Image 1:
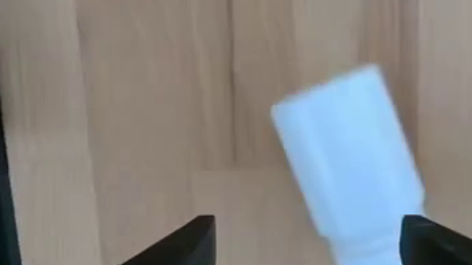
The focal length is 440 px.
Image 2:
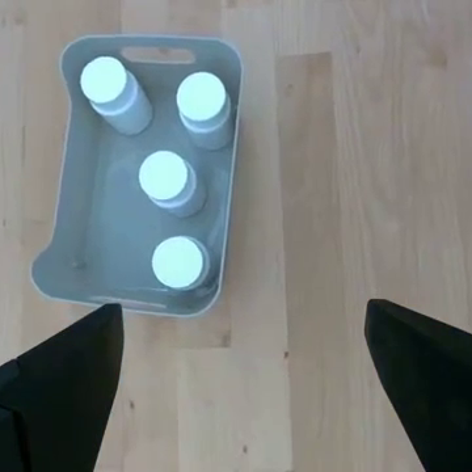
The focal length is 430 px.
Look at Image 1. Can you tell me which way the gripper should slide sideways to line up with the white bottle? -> right
